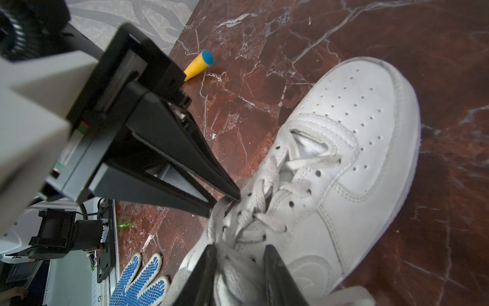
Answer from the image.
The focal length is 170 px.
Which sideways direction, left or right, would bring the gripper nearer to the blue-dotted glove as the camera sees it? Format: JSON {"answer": "left"}
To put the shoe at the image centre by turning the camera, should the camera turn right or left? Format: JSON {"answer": "right"}
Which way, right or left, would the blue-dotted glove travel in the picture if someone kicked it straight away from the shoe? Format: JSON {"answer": "left"}
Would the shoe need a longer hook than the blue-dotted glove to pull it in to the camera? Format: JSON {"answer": "no"}
